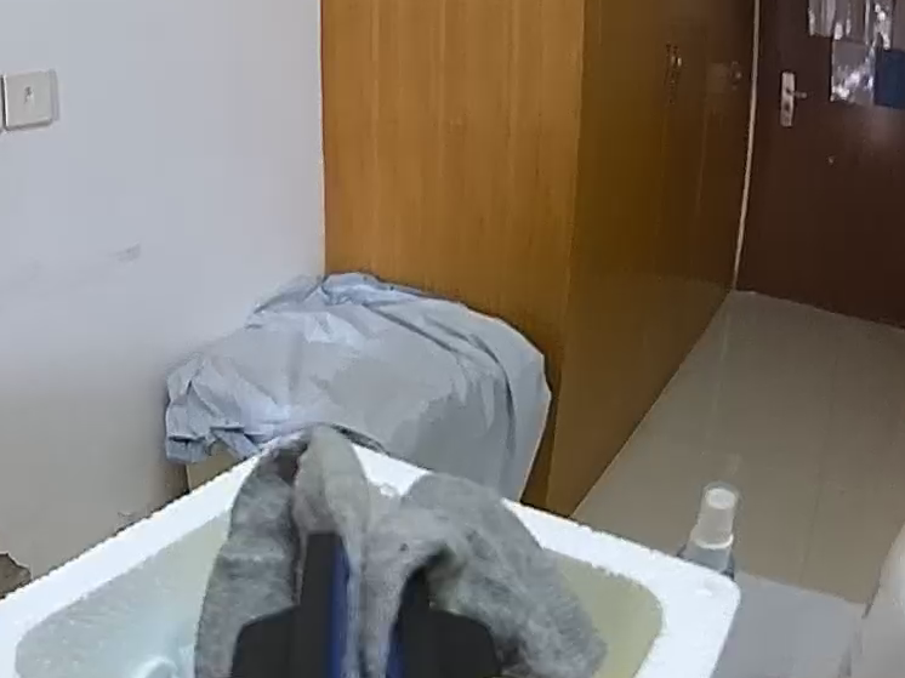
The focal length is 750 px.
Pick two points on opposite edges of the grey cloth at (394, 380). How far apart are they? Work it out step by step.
True size ≈ 68.5 cm
Edge pixels: (190, 359), (548, 396)
Apparent size = √((548 − 190)² + (396 − 359)²) = 360 px
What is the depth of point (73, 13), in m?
1.02
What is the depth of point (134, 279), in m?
1.27
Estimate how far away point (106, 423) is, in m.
1.29
